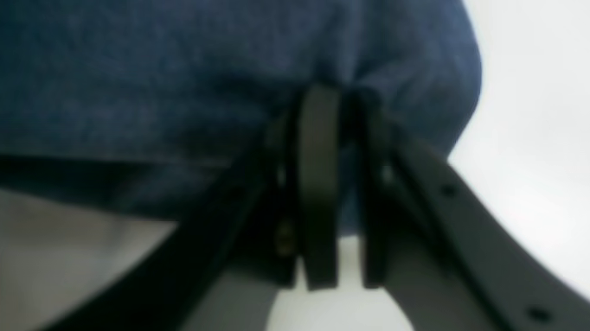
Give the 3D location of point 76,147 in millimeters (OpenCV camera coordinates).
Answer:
(-53, -5, 122)

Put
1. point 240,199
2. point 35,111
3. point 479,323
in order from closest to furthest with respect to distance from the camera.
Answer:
point 479,323 < point 240,199 < point 35,111

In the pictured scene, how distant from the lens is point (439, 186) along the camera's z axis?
0.082 metres

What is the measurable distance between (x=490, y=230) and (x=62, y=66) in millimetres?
102

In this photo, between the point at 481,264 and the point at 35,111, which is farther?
the point at 35,111

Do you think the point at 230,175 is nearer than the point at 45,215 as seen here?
Yes

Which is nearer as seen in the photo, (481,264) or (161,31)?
(481,264)

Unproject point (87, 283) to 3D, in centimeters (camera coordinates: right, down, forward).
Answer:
(-6.6, 3.7, 16.1)

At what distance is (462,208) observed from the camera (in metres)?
0.076

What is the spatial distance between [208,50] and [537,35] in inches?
4.68

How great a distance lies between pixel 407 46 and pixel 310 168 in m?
0.049

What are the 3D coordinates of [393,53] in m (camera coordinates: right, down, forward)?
(0.026, -0.029, 0.121)

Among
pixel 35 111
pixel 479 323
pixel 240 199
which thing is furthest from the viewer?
pixel 35 111

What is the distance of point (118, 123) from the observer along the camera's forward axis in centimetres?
12.1

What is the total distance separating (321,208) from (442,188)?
0.025m

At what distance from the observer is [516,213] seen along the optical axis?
0.170 metres

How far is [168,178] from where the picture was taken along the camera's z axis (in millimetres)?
129

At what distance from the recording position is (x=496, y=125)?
0.542 feet

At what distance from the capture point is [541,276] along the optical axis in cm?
6.2

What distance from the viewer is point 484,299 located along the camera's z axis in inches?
2.31

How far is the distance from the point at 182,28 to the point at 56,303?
0.102 m

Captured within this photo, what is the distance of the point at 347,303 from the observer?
169 mm

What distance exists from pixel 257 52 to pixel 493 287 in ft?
0.260
